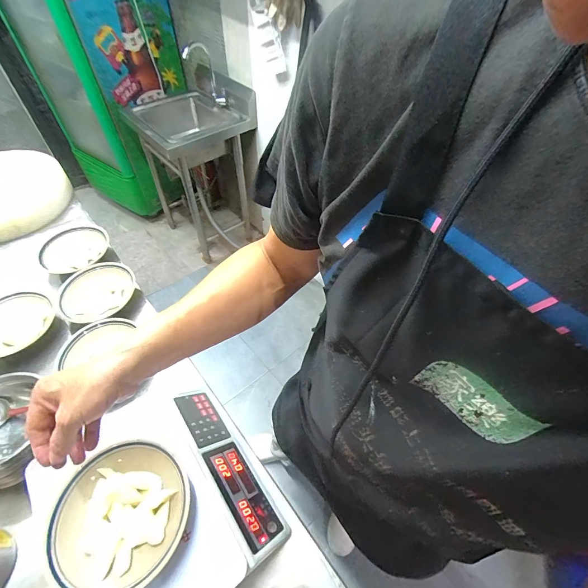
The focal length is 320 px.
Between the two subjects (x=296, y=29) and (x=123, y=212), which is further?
(x=123, y=212)

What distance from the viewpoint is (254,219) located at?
2.140 meters

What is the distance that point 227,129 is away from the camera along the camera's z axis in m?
1.536

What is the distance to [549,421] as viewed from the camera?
201 millimetres

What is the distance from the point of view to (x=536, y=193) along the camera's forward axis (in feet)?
0.541

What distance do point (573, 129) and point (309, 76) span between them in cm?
17.4

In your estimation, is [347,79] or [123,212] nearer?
[347,79]

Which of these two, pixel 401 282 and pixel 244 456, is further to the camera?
pixel 244 456

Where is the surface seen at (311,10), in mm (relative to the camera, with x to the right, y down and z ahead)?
(56, -932, 1048)

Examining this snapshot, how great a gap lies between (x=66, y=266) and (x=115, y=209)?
1513 millimetres

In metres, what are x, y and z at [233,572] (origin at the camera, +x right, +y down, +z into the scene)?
(-0.089, 0.407, 0.465)

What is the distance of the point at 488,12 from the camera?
6.43 inches

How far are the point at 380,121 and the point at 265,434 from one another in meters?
1.352

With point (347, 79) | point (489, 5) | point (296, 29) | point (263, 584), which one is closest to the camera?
point (489, 5)

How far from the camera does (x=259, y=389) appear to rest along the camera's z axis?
1547 millimetres

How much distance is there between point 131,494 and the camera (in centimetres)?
48.5

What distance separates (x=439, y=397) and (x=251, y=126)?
165.9cm

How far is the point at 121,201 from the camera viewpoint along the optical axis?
81.92 inches

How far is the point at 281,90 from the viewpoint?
1355 millimetres

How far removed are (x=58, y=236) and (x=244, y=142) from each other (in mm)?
1111

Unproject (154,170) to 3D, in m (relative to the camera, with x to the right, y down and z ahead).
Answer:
(-0.824, -0.732, 1.881)

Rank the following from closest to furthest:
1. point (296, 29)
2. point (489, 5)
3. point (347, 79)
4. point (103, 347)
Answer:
point (489, 5) → point (347, 79) → point (103, 347) → point (296, 29)

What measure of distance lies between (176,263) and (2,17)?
4.193 ft
